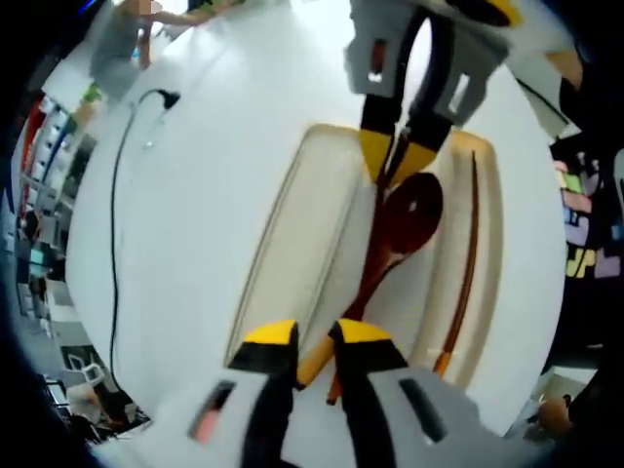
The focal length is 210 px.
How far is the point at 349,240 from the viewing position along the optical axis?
0.470 ft

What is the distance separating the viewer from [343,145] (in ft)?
0.523

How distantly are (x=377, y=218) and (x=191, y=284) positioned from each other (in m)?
0.169

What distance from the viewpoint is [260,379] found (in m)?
0.054

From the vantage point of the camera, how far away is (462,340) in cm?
11.1

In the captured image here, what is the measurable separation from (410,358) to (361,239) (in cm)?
9.8

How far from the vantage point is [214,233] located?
6.41 inches

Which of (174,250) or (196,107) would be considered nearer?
(174,250)

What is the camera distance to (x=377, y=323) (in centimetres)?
12.7

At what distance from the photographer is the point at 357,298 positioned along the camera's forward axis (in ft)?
0.424

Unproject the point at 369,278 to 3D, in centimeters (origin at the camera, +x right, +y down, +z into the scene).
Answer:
(3.4, 3.1, 13.0)

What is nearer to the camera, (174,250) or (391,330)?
(391,330)

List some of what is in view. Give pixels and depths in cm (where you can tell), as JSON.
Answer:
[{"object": "dark red spoon", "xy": [409, 210], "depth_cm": 12.8}, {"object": "black cable", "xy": [113, 224]}, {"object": "cream cutlery case", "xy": [292, 244], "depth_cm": 14.9}]

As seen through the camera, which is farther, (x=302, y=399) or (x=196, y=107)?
(x=196, y=107)

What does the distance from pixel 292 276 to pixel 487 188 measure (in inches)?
7.18

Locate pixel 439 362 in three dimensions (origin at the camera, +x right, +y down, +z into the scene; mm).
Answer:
(91, 98, 108)

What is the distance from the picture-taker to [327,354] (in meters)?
0.121

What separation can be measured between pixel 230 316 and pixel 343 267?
99 mm
